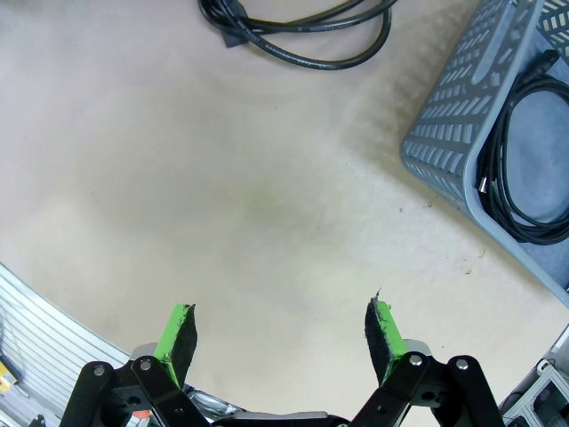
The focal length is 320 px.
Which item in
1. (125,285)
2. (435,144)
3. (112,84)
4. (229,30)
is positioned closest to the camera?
(435,144)

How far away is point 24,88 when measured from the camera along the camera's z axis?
0.745 feet

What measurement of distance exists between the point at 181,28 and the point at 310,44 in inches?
4.10

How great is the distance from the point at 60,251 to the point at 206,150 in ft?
0.64

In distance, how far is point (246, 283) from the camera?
10.91 inches

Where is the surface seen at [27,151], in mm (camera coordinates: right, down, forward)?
(-262, -69, 246)

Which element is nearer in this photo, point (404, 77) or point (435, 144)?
point (435, 144)

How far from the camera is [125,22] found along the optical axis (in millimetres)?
213

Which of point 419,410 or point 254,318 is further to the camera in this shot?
point 419,410

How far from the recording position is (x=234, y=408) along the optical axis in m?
0.33

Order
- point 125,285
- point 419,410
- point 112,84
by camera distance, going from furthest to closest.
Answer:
1. point 419,410
2. point 125,285
3. point 112,84

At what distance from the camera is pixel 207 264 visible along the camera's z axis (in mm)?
273

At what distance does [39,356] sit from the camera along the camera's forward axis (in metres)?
0.33

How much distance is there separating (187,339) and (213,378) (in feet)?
0.76

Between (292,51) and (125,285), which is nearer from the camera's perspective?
(292,51)

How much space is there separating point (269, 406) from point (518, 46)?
0.39 m

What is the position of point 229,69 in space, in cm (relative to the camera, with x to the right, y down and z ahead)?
(-4.2, -11.5, 22.7)

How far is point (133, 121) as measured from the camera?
239mm

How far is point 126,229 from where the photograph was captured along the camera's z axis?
26.6 centimetres

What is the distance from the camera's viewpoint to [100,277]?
11.08 inches

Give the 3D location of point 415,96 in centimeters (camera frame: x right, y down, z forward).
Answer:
(10.4, -9.8, 22.8)

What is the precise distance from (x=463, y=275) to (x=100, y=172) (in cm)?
34.7

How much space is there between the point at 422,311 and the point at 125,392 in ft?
0.90
